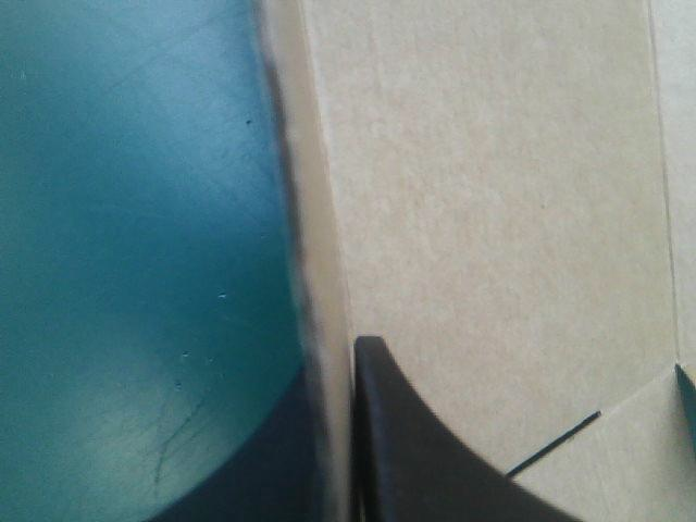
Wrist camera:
What distance separates the point at column 339, row 334 from the point at column 272, row 281?
[A] 37mm
[B] 108mm
[C] 21mm
[D] 63mm
[A] 37mm
What's the range from the camera to the point at column 339, row 334?
[A] 115mm
[B] 58mm
[C] 228mm
[C] 228mm
How long would a straight line from the point at column 211, row 203 to the point at column 65, row 322 be?
[A] 76mm
[B] 46mm
[A] 76mm
I'd like the distance from the camera to the point at column 65, row 322.
[A] 350mm
[B] 223mm
[B] 223mm
what depth is the point at column 78, row 387 at
[A] 383mm
[B] 225mm
[B] 225mm
Calculate the distance from the point at column 159, row 94 to the point at column 78, row 387.
[A] 225mm
[B] 403mm
[C] 126mm
[D] 722mm
[C] 126mm
Compute the depth of the point at column 159, row 94 in camera coordinates.
[A] 155mm
[B] 317mm
[C] 109mm
[D] 222mm
[D] 222mm
